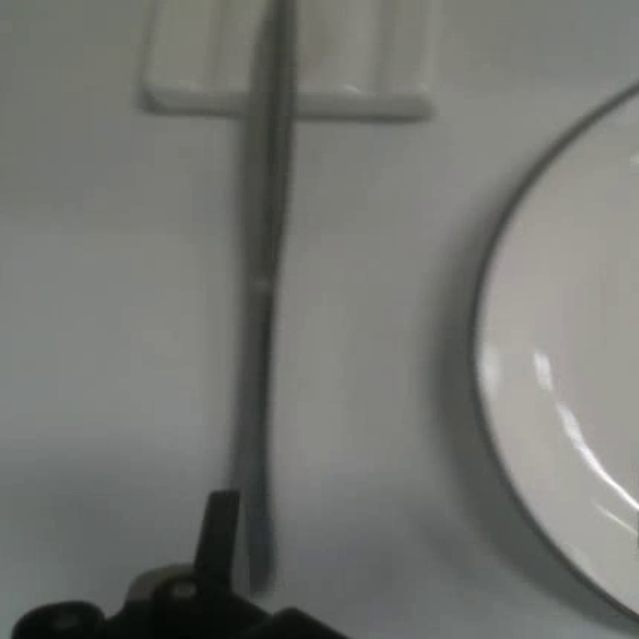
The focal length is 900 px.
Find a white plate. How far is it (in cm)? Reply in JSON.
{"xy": [611, 324], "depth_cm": 30.1}
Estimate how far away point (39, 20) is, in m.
0.356
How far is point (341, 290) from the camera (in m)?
0.327
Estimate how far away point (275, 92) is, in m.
0.316
